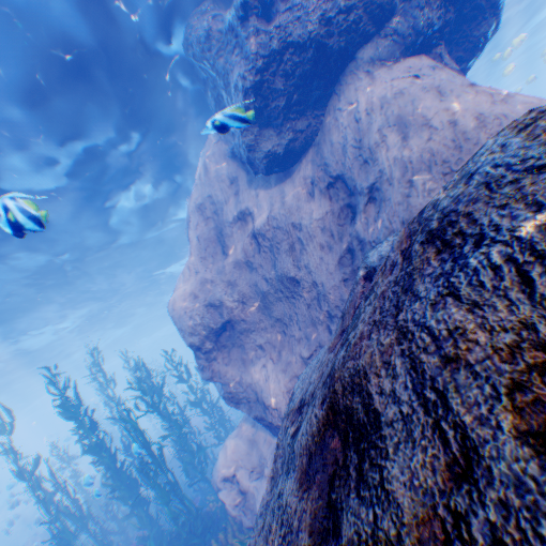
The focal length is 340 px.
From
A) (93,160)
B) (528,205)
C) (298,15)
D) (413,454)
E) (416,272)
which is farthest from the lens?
(93,160)

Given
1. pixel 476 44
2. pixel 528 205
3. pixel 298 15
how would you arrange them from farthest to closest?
1. pixel 476 44
2. pixel 298 15
3. pixel 528 205

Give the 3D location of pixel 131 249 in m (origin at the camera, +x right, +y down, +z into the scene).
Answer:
(-8.13, -1.27, 20.46)

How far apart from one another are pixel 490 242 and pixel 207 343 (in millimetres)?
8388

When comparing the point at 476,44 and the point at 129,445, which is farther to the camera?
the point at 129,445

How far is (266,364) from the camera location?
8.35 m

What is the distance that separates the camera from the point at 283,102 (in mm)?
7544

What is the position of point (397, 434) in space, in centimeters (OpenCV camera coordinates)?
(47, 61, 123)

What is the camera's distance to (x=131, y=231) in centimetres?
1828

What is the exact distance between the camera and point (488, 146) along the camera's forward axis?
1.96m

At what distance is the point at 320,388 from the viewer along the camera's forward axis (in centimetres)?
263

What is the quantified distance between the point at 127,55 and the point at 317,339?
332 inches

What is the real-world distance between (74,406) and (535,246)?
43.7ft

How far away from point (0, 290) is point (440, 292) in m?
19.4

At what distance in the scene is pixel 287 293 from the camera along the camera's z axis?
819 centimetres

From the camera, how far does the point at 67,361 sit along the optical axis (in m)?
38.5

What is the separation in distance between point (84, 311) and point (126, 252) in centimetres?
849

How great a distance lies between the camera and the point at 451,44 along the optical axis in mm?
7106

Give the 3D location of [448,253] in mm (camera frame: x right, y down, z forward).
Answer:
(802, -88, 1524)

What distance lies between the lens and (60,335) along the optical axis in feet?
91.4

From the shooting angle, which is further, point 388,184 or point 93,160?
point 93,160

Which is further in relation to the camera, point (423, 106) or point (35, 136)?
point (35, 136)

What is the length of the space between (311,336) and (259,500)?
4.12 metres
